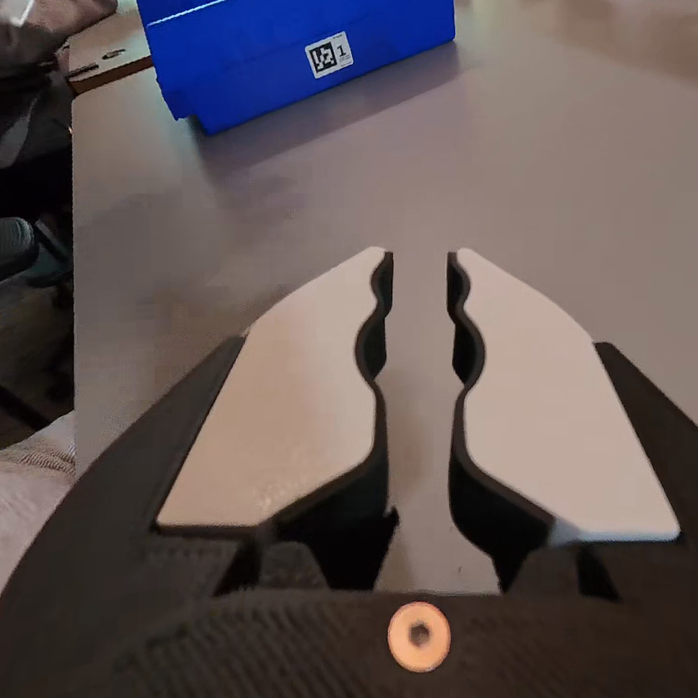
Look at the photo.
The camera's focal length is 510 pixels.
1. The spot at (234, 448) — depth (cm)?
Somewhere near 8.0 cm.
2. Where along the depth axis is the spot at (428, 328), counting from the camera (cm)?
It's roughly 25.3 cm from the lens.
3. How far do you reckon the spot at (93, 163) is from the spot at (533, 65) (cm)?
Straight line: 41.8 cm.
